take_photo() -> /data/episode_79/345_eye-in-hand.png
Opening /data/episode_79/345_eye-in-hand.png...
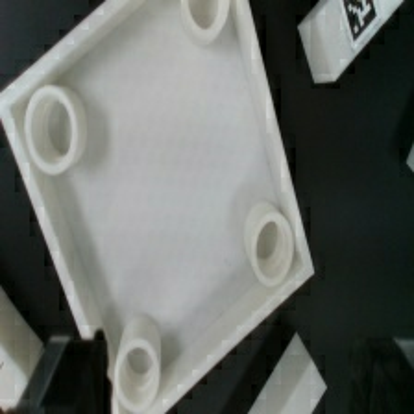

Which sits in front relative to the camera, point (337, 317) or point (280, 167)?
point (280, 167)
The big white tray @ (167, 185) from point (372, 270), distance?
~19.2 centimeters
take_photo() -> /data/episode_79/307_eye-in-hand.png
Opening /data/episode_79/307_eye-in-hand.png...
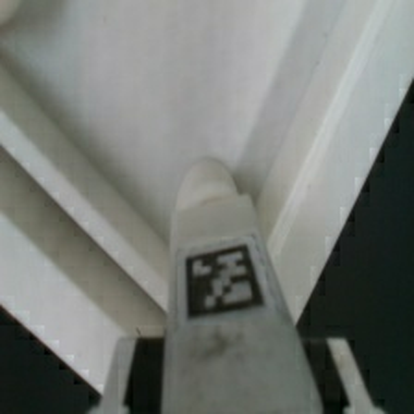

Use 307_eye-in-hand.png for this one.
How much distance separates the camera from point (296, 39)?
~14.2 centimeters
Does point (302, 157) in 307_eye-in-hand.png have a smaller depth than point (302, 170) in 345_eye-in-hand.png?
yes
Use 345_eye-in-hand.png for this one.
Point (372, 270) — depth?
~26.9 centimeters
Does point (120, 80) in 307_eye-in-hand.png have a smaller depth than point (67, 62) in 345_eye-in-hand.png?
yes
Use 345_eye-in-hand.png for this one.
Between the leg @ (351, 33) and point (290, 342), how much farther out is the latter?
~5.0 centimeters
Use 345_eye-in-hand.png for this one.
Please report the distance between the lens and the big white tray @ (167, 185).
~23.0 centimeters
